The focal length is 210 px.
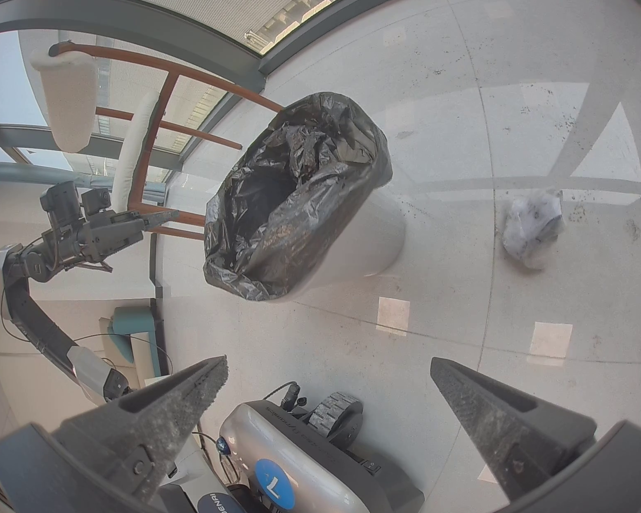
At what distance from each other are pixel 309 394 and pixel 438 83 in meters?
0.84

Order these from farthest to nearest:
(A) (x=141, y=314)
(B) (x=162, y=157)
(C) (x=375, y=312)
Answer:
(A) (x=141, y=314)
(B) (x=162, y=157)
(C) (x=375, y=312)

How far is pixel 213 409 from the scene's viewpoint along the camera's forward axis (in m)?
1.12

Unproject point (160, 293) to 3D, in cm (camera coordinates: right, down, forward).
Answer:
(-201.5, 45.3, 230.7)

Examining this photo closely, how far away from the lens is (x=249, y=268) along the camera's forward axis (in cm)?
23.2

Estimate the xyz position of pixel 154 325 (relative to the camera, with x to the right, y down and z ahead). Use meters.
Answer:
(-2.097, 0.845, 2.213)

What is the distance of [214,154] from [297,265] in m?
1.27

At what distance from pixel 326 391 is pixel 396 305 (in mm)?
316

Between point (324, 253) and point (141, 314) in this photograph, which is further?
point (141, 314)

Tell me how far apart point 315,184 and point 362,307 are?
325 millimetres

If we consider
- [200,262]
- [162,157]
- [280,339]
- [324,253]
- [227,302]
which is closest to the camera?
[324,253]

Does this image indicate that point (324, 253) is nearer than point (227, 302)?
Yes

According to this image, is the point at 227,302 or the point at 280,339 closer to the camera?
the point at 280,339

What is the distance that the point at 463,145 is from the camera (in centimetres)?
31.2

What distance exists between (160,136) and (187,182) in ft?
1.60

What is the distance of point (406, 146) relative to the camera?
1.277ft

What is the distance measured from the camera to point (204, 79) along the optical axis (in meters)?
0.44

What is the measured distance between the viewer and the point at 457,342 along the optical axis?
312 mm

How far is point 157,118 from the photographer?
423 millimetres

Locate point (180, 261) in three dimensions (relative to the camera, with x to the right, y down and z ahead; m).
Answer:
(-1.126, 0.038, 1.551)

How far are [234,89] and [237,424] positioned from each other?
83.8cm

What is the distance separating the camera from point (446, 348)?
324mm

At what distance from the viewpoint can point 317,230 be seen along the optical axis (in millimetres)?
179
